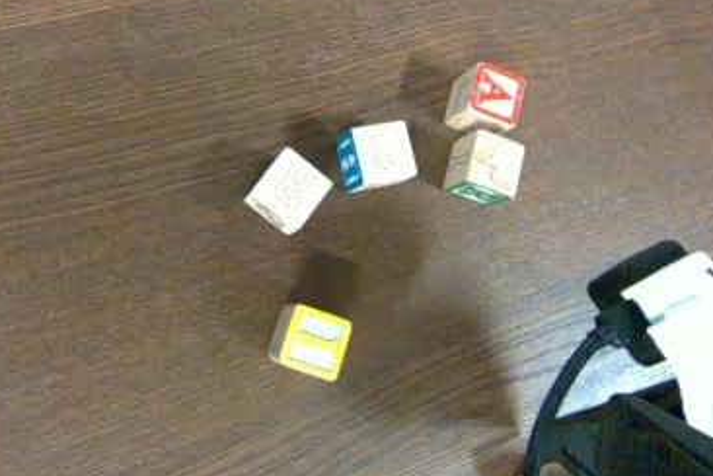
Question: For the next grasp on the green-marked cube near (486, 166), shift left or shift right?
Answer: right

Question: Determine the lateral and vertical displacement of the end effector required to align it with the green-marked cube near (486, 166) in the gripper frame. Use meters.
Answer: 0.11 m right and 0.06 m down

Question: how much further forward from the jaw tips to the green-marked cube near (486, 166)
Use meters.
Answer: 0.25 m

